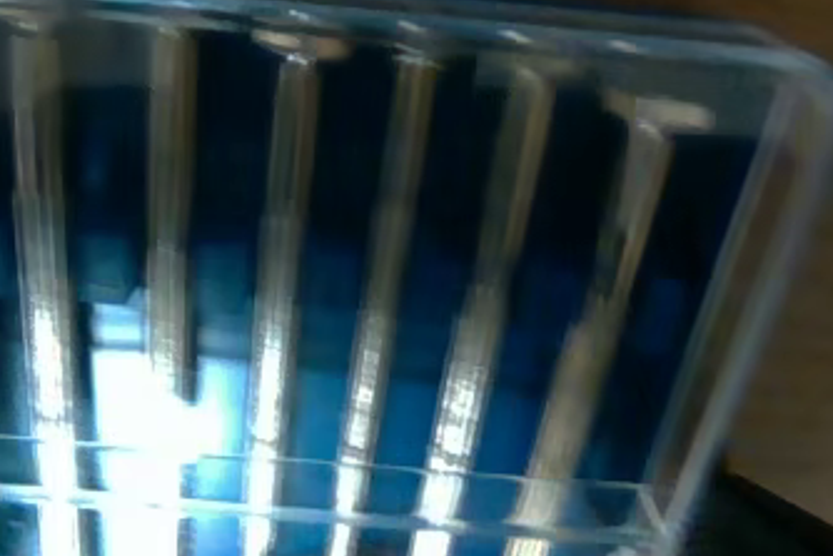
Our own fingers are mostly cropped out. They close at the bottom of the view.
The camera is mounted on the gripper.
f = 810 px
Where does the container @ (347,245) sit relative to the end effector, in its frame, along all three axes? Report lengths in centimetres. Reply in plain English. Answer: 0cm to the right, 4cm up and 1cm back to reach the container @ (347,245).
